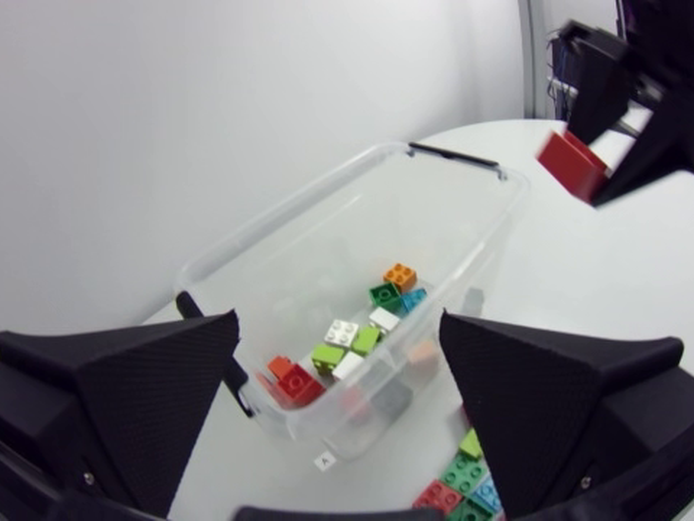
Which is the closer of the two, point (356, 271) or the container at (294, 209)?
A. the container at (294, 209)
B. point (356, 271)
A. the container at (294, 209)
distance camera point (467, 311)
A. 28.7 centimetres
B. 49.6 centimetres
A. 28.7 centimetres
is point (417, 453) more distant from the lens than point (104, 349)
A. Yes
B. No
A. Yes
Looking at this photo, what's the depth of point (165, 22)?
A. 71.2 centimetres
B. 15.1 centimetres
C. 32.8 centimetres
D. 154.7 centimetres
C. 32.8 centimetres
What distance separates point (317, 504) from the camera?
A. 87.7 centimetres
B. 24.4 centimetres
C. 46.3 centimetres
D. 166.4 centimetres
B. 24.4 centimetres
